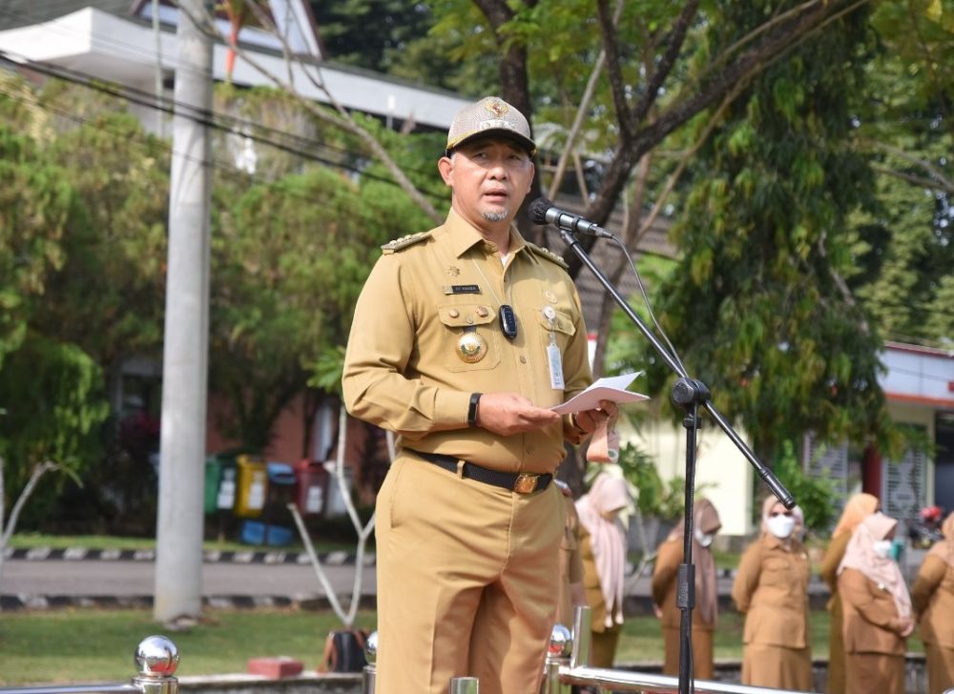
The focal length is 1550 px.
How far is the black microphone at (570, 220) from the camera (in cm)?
460.2
